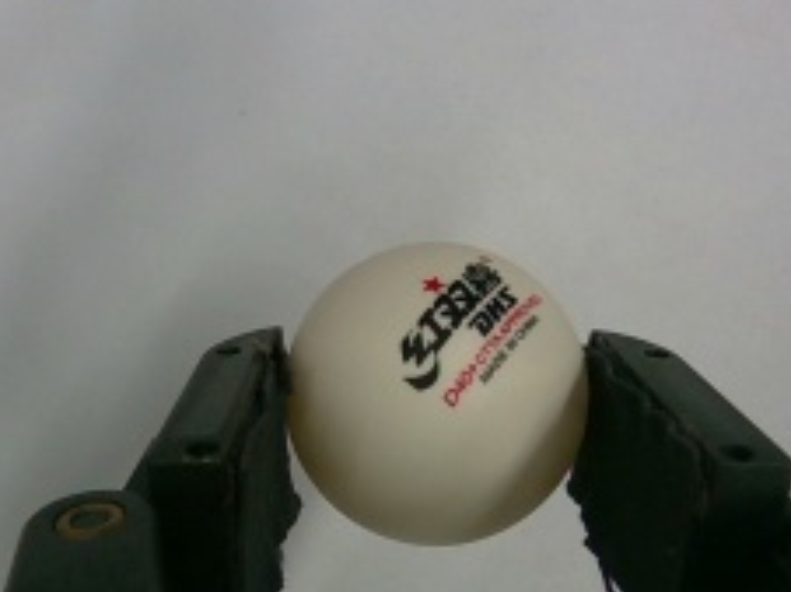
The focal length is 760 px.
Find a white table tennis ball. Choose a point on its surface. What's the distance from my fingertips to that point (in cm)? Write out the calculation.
Where the fingertips would meet: pixel (428, 418), depth ≈ 11.4 cm
White table tennis ball: pixel (439, 359), depth ≈ 9.1 cm
Forward = object depth - fingertip depth = 9.1 - 11.4 = -2.3 cm
Right of the fingertips ≈ -0.1 cm
Down from the fingertips ≈ -0.9 cm
Total distance = √(forward² + right² + down²) = √((-2.3)² + (-0.1)² + (-0.9)²) = 2.5 cm
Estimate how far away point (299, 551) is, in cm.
18.2
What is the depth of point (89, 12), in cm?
17.9
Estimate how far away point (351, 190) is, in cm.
18.4
